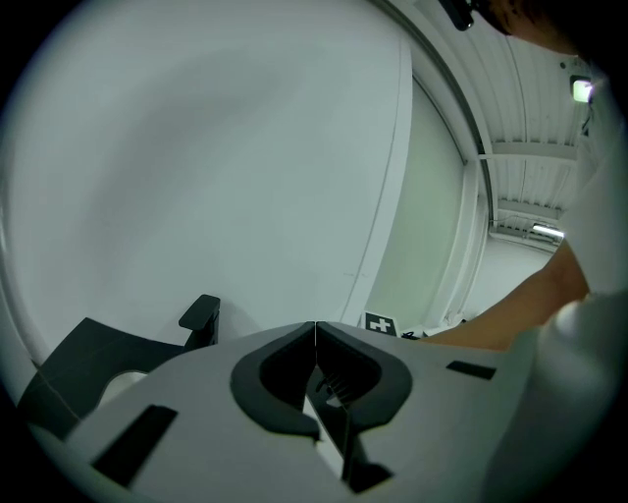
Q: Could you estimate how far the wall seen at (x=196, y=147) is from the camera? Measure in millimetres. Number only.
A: 198
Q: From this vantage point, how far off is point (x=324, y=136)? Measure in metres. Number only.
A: 0.298
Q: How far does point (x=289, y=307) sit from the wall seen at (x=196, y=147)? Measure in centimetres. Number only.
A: 40.3
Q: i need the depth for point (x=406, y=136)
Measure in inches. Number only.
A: 16.3
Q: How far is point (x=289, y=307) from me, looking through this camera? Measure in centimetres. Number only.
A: 36.0
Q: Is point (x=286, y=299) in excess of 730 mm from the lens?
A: No.
